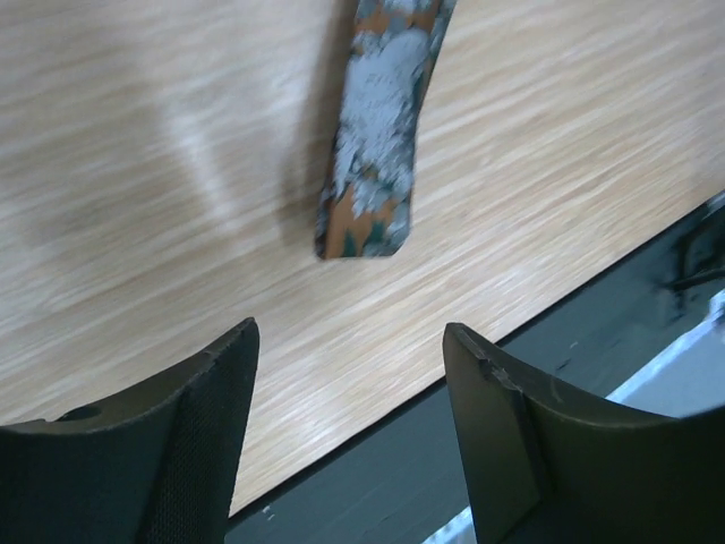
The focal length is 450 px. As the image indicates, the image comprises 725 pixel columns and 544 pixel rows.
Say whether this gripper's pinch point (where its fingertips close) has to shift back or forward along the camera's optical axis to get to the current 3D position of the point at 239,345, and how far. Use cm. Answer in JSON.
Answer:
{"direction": "back", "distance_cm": 2.5}

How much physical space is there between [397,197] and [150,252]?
91mm

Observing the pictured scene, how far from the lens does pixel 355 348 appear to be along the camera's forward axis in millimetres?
215

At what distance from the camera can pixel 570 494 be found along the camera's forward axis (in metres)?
0.064

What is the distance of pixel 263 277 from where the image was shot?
18.1cm

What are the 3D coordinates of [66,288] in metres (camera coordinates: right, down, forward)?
(-0.101, 0.005, 0.149)

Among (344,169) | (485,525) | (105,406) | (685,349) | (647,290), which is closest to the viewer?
(105,406)

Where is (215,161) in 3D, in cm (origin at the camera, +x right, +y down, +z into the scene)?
(-5.3, -4.0, 15.8)

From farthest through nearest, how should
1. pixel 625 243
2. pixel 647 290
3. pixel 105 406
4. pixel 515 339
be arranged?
pixel 647 290
pixel 625 243
pixel 515 339
pixel 105 406

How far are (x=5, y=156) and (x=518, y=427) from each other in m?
0.157

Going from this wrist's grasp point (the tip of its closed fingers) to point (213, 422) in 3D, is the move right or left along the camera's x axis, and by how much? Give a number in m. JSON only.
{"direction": "left", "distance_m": 0.031}

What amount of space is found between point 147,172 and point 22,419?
9.8 centimetres

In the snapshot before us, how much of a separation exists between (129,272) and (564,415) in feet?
0.478

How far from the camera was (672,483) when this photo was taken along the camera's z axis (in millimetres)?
48

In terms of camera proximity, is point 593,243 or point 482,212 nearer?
point 482,212

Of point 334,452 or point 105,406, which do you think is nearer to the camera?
point 105,406

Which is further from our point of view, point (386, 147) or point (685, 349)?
point (685, 349)

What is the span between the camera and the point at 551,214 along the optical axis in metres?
0.251

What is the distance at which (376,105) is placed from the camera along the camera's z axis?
15.7 cm

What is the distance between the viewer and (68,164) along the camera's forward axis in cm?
13.8

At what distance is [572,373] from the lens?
30.7cm

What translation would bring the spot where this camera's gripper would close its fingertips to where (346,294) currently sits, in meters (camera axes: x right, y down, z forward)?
(-0.005, -0.009, 0.053)

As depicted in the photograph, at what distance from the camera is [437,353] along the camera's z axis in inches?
9.57

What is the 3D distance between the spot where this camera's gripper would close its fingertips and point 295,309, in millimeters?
51

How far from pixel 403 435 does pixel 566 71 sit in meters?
0.210

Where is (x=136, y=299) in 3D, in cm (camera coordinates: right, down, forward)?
(-8.2, 0.9, 16.1)

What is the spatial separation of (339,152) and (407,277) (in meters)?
0.081
